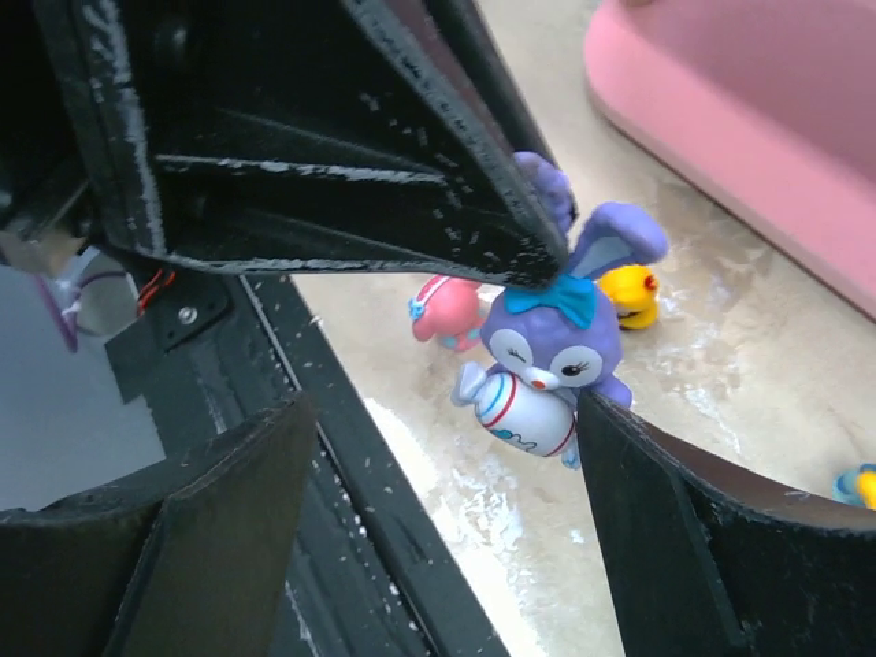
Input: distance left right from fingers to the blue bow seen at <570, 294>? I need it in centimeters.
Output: right: 2.8 cm
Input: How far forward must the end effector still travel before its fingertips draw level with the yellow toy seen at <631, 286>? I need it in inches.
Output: 5.5 in
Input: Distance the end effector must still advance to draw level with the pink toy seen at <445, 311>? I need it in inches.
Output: 5.8 in
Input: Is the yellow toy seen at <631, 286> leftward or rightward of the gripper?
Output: right
